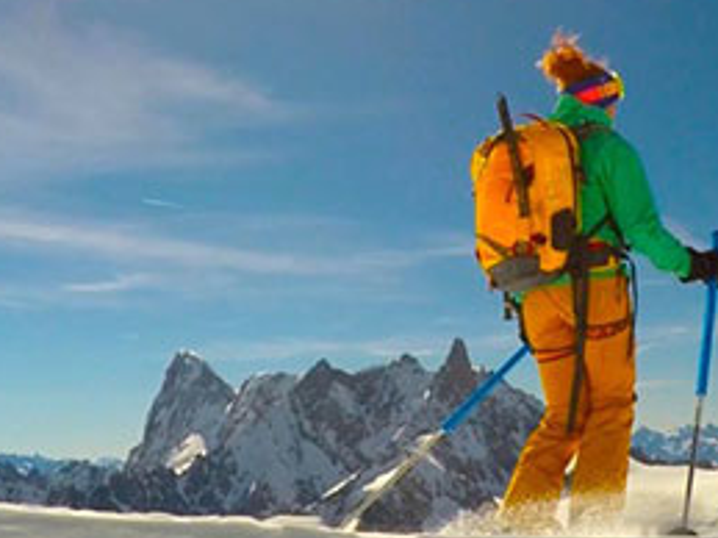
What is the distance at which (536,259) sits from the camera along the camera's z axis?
5.31 metres

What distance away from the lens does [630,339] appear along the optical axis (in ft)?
17.9

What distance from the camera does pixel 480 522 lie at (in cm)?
498

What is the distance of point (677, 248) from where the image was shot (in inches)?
212

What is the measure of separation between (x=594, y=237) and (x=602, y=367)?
75cm

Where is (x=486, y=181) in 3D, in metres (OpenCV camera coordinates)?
(0.75, -0.50, 5.51)

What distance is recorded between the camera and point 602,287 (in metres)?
5.30

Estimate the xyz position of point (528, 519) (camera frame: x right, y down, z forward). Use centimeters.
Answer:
(89, 131, 494)

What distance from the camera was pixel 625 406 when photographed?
5300 millimetres

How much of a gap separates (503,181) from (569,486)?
1.73m

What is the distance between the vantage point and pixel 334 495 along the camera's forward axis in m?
5.70

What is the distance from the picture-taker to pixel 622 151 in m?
5.28

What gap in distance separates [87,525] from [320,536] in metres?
0.62

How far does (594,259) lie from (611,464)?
3.84 ft

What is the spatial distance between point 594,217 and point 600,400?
1.05 meters

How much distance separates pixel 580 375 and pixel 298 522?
261 centimetres

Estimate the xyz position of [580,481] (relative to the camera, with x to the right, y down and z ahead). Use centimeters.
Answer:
(124, 120, 525)

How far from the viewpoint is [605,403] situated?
532 centimetres
